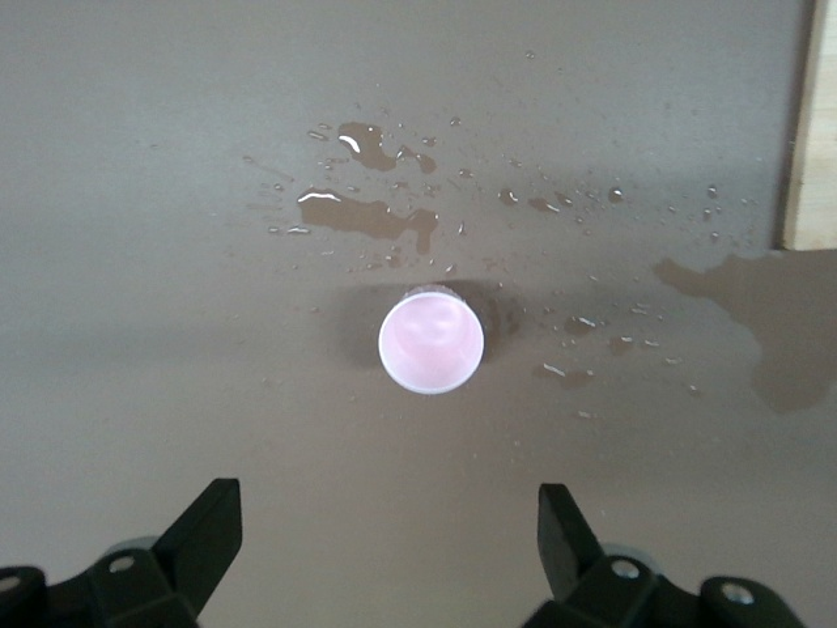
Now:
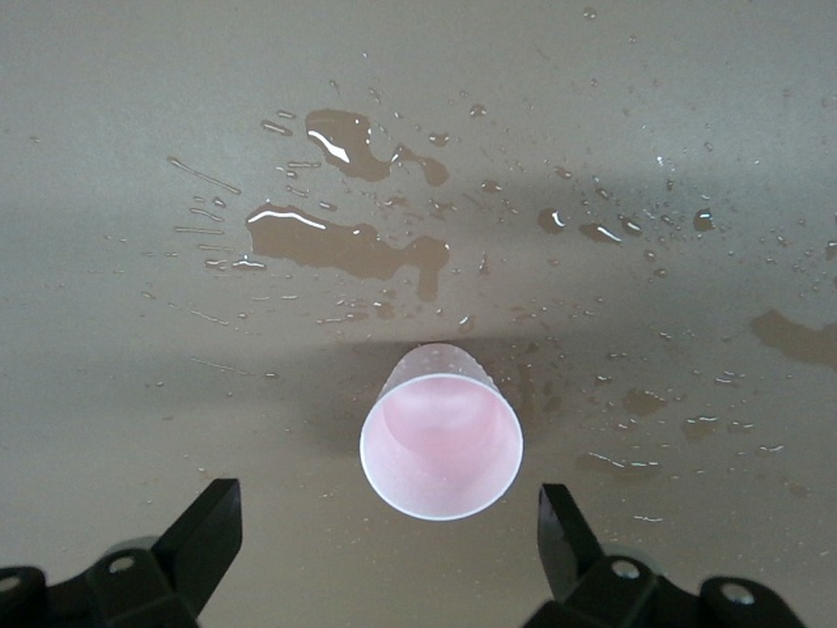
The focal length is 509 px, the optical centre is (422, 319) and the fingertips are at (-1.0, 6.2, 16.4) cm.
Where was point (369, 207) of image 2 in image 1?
[382, 189]
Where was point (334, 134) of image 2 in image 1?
[357, 139]
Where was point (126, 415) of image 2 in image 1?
[210, 341]
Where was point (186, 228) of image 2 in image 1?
[255, 206]
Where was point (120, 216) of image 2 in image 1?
[211, 198]
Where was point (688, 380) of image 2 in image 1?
[610, 310]
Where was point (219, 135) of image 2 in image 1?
[279, 141]
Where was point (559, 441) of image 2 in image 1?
[518, 356]
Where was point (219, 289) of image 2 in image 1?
[278, 249]
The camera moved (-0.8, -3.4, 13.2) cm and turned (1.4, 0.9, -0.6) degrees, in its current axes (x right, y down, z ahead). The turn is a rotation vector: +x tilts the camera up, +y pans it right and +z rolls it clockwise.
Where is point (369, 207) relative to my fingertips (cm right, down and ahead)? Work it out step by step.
In image 1: (382, 189)
Lens distortion: small
With the camera's turn undone = (382, 189) rotated by (-1.4, -0.9, 0.6) degrees = (375, 202)
Parallax in x = 375 - 369 = 6 px, too small to triangulate
Depth by eye: about 29.1 cm
Right of the camera = (x - centre x) * depth / focal length = (369 - 422) * 29.1 / 509 = -3.0 cm
Down from the camera = (y - centre y) * depth / focal length = (207 - 319) * 29.1 / 509 = -6.4 cm
Offset = (right, down, depth) - fingertips = (-3.0, -6.4, 29.1) - (-1.0, 6.2, 16.4) = (-2.0, -12.6, 12.7) cm
Between the fingers? no
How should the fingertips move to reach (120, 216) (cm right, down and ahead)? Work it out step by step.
In image 1: (211, 198)
Lens distortion: small
With the camera's turn undone = (211, 198) rotated by (-1.4, -0.9, 0.6) degrees = (204, 208)
Parallax in x = 204 - 120 = 84 px
Pixels from centre = 204 - 422 = -218 px
Depth = (focal length * move right - pixels from centre * move ahead) / parallax = (509 * (-0.8) - (-218) * 13.2) / 84 = (-407.2 - (-2877.6)) / 84 = 2470.4 / 84 = 29.4 cm
Right of the camera: about -17.6 cm
Down from the camera: about -6.0 cm
Offset = (right, down, depth) - fingertips = (-17.6, -6.0, 29.4) - (-1.0, 6.2, 16.4) = (-16.6, -12.2, 13.0) cm
Between the fingers? no
